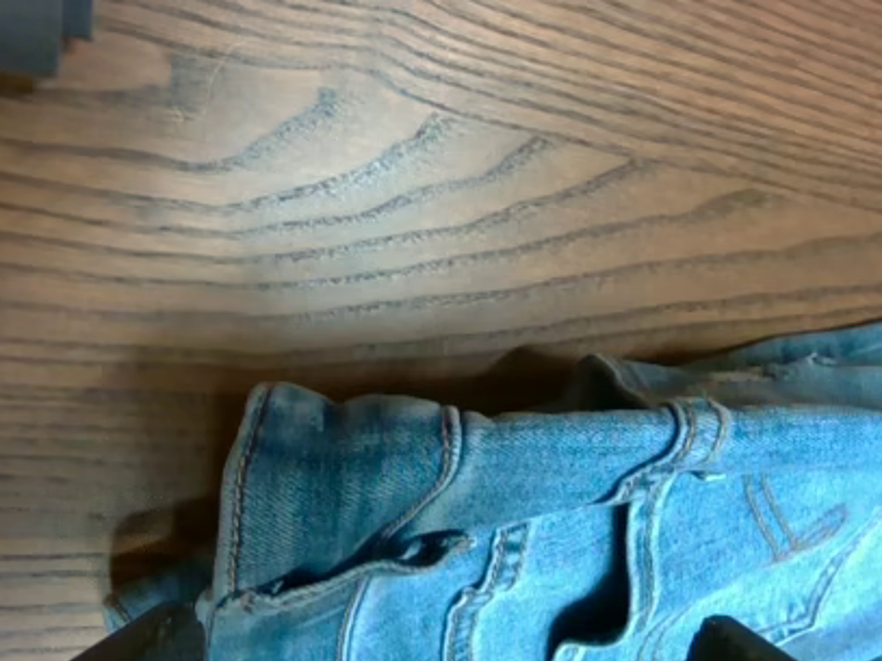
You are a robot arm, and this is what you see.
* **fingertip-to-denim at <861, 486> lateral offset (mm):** right: 150
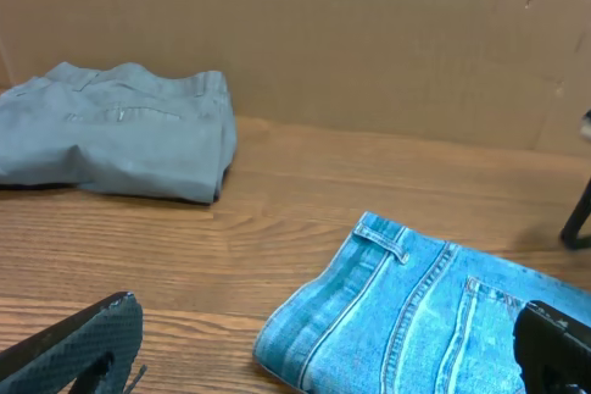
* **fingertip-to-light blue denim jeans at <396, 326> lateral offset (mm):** right: 45
